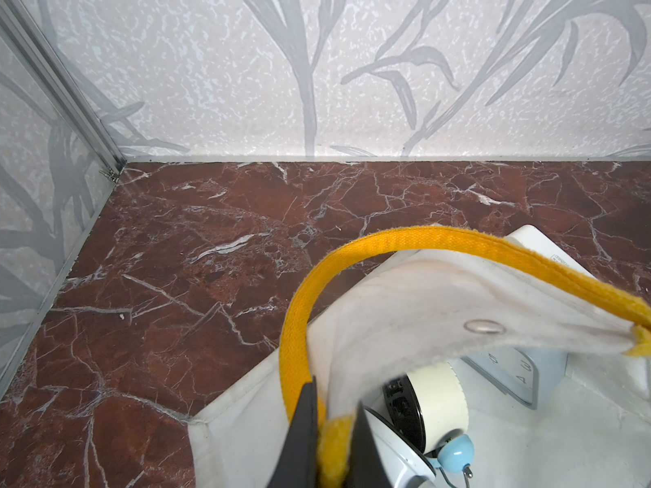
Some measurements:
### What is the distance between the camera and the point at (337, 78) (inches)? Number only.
18.3

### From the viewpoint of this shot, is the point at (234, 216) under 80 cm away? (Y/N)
Y

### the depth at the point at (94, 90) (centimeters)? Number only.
45.9

